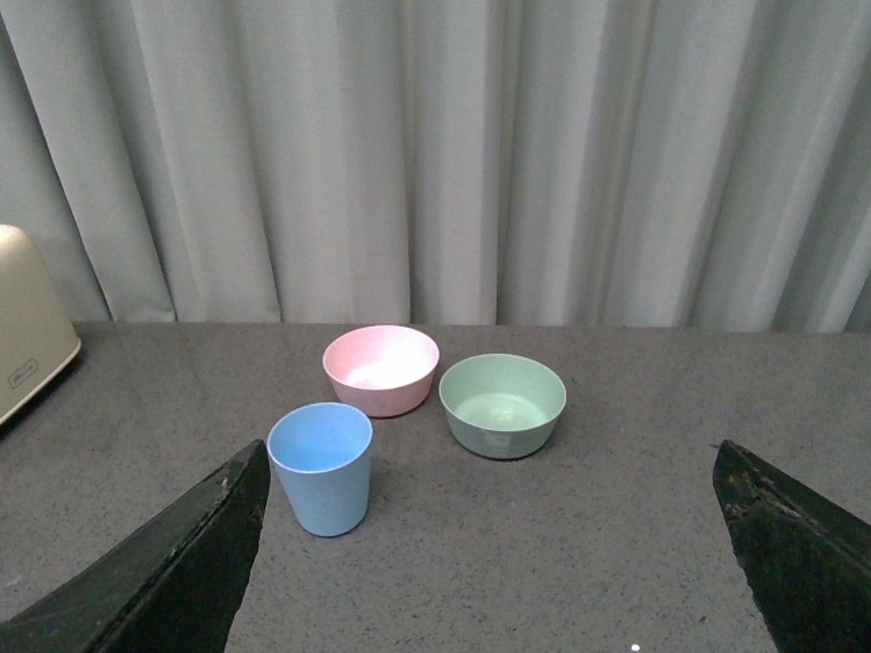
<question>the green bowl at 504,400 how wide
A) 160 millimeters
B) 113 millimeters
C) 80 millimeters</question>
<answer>B</answer>
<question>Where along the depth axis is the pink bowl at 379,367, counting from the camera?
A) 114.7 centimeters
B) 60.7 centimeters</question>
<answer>B</answer>
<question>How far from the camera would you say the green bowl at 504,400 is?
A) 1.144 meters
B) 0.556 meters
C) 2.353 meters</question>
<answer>B</answer>
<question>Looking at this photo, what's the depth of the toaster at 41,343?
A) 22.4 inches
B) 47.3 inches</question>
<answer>A</answer>
